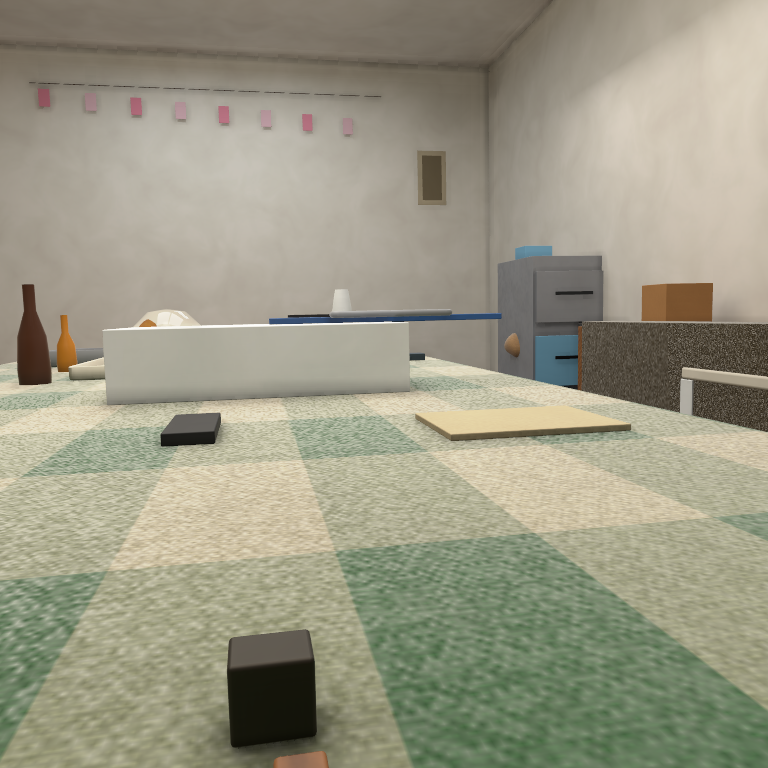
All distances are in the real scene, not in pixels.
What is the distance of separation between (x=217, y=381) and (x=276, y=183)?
446.0cm

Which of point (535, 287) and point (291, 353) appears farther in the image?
point (535, 287)

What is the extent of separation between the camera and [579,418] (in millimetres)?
984

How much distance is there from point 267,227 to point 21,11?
215.7 centimetres

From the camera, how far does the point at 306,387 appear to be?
4.622 ft

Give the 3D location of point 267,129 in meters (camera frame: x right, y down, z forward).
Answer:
(-0.942, -2.058, 5.434)

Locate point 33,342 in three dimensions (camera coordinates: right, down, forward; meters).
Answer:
(-0.940, -0.111, 1.802)

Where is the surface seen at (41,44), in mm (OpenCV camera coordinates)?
(-2569, -2547, 5040)

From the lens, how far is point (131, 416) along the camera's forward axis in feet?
3.862

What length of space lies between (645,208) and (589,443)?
3.101 metres

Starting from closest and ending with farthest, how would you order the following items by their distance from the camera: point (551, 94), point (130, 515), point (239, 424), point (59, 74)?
1. point (130, 515)
2. point (239, 424)
3. point (551, 94)
4. point (59, 74)

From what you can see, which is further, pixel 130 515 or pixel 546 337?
pixel 546 337

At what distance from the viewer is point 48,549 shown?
498mm

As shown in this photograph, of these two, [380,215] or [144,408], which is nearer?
[144,408]

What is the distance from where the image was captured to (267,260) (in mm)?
5533

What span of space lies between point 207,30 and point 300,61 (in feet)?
2.729

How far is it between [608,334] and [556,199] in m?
2.260

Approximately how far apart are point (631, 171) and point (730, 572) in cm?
366.9

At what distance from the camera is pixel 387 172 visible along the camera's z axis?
222.54 inches

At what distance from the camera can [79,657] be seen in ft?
1.106

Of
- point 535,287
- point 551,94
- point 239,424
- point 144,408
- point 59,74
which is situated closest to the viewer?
point 239,424

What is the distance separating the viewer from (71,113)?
5147mm

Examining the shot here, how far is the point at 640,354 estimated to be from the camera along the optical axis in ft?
7.861
